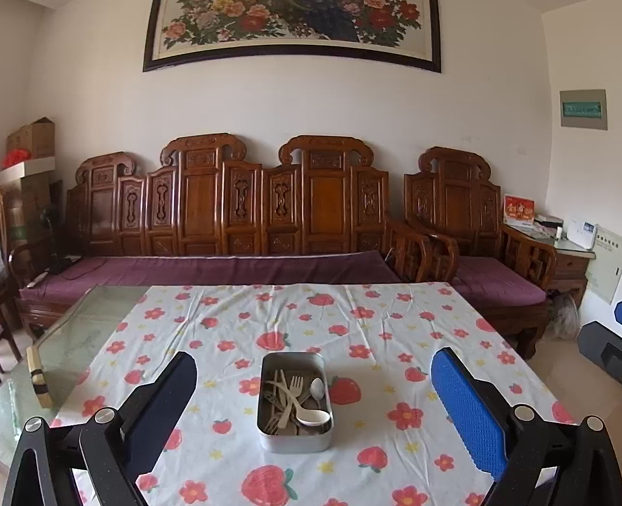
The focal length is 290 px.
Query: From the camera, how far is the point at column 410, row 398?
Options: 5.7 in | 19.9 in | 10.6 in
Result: 19.9 in
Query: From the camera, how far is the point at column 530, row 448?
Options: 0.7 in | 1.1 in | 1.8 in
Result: 1.8 in
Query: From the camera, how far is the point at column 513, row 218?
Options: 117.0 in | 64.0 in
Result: 64.0 in
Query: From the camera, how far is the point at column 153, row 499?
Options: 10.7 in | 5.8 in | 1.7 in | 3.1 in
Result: 10.7 in
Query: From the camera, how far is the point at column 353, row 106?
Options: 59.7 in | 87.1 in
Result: 59.7 in
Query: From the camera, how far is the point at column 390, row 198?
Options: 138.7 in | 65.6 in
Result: 65.6 in
